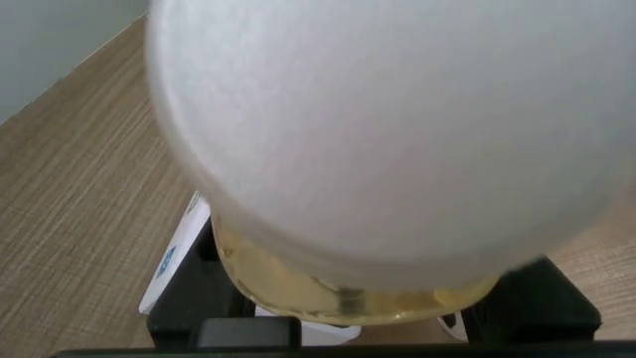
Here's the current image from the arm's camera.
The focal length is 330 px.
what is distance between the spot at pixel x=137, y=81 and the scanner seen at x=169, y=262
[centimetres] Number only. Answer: 16.8
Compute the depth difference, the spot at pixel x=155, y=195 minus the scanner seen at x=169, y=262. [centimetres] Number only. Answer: 4.9
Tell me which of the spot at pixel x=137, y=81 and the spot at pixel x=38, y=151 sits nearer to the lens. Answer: spot at pixel x=38, y=151
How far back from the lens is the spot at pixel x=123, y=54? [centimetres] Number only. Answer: 27.0
